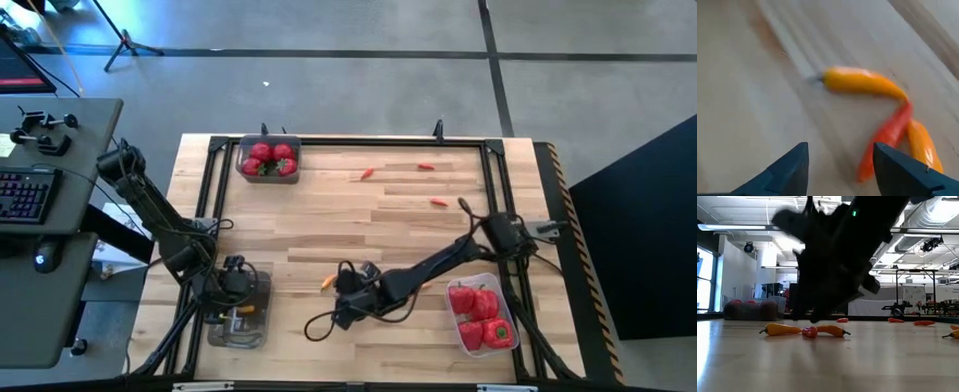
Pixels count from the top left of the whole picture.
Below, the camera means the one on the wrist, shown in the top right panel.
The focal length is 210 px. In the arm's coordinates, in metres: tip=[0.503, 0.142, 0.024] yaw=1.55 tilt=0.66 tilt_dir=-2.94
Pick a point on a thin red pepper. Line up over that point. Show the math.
Thin red pepper: at (885, 137)
Going straight down, the gripper lands at: (848, 154)
Gap right in the picture ≈ 0.023 m
Gap up in the picture ≈ 0.008 m
Picture right, in the arm's axes = (cos(yaw), sin(yaw)) = (cos(1.55), sin(1.55)) = (0.021, 1.000)
Picture up, in the arm's axes = (-sin(yaw), cos(yaw)) = (-1.000, 0.021)
Move = gap right · picture right + gap up · picture up = 0.023 · (0.021, 1.000) + 0.008 · (-1.000, 0.021) = (-0.008, 0.023) m
Goal = tip + move = (0.503, 0.142) + (-0.008, 0.023) = (0.495, 0.165) m
Distance to move = √((-0.008)² + 0.023²) = 0.024 m
Already lined up (within 0.02 m)? 0.024 ≥ 0.02, so no
